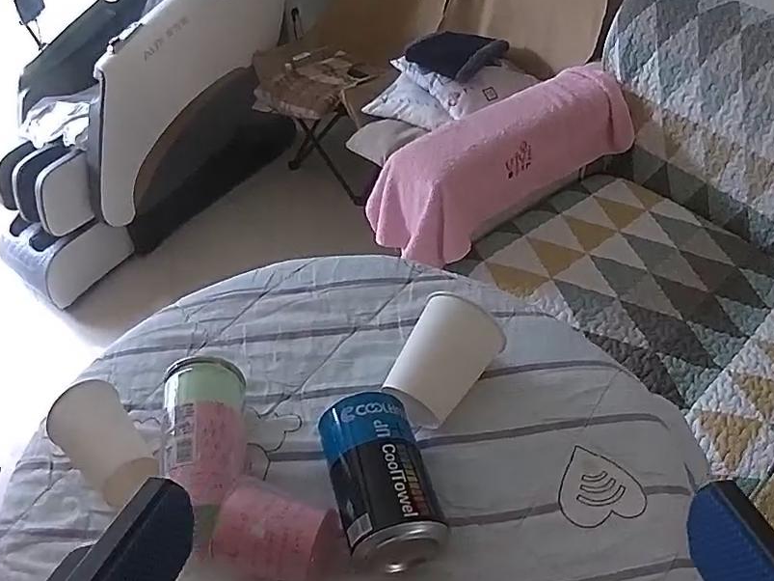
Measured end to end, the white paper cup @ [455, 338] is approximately 3.6 inches.
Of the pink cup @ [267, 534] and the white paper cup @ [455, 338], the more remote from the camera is the white paper cup.
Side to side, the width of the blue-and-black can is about 2.4 inches.
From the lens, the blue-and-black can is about 13.3 inches away.
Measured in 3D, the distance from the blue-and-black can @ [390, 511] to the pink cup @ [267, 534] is 3.1 inches.
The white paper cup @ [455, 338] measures 2.4 inches across.
